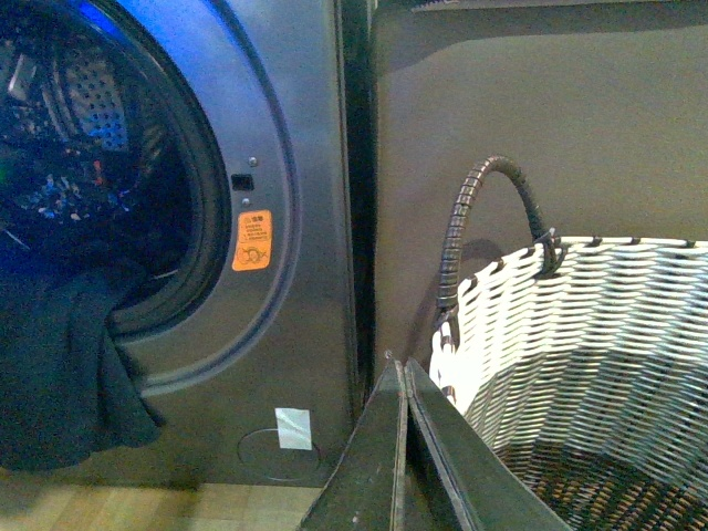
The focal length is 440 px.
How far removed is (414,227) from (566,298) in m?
0.15

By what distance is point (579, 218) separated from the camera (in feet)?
1.30

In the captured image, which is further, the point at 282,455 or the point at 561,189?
the point at 282,455

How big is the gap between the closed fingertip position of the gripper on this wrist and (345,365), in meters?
0.39

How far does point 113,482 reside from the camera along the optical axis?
65.8cm

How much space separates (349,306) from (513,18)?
28.4cm

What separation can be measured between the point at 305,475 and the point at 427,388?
582 mm

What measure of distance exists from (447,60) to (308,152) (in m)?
0.13

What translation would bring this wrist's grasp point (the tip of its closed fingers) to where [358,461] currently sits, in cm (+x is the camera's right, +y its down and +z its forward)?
(-0.7, 0.7, -3.3)

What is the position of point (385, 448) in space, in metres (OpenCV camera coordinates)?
(0.005, 0.029, 0.071)

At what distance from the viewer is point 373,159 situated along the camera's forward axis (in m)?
0.39

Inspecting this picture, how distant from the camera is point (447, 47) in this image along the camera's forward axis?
340 millimetres

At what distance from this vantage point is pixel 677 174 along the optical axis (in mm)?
370

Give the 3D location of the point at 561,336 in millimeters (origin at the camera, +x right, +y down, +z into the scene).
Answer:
(198, 63, 421)

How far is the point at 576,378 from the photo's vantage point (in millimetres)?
462

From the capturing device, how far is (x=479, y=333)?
334mm

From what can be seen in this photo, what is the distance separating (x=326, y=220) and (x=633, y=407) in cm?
38.5

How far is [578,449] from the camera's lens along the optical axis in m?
0.51

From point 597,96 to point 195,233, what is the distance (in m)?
0.37

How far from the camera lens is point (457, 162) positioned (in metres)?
0.38

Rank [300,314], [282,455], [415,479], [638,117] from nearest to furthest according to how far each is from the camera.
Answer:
[415,479] → [638,117] → [300,314] → [282,455]

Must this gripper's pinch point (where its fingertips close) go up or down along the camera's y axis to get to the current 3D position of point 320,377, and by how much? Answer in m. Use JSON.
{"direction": "down", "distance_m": 0.098}

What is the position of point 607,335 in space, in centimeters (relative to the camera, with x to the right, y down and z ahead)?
(24.7, 6.3, 42.7)

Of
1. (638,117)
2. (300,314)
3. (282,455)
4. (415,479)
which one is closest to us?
(415,479)

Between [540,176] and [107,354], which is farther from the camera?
[107,354]

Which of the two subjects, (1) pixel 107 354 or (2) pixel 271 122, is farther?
(1) pixel 107 354

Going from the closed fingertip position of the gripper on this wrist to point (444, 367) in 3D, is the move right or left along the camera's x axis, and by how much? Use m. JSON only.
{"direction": "right", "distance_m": 0.045}
